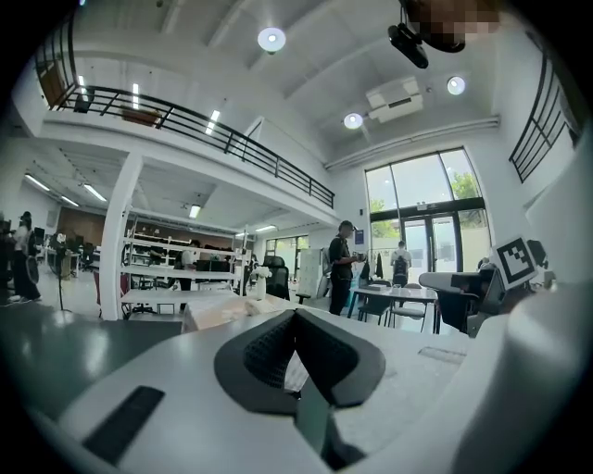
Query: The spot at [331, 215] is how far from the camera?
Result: ~166.6 in.
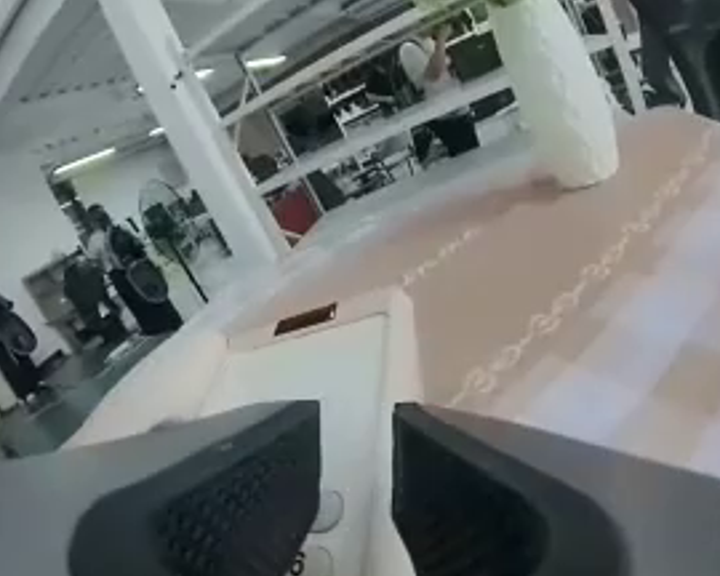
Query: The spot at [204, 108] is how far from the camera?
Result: ~76.0 in.
